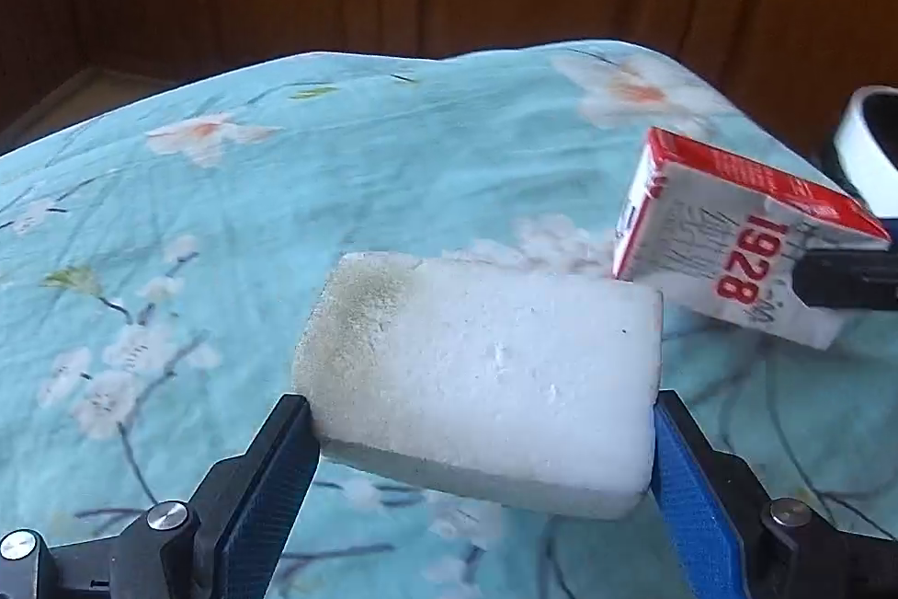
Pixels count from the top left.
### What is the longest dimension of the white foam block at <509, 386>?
6.9 centimetres.

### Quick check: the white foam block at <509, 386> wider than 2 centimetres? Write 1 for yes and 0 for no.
1

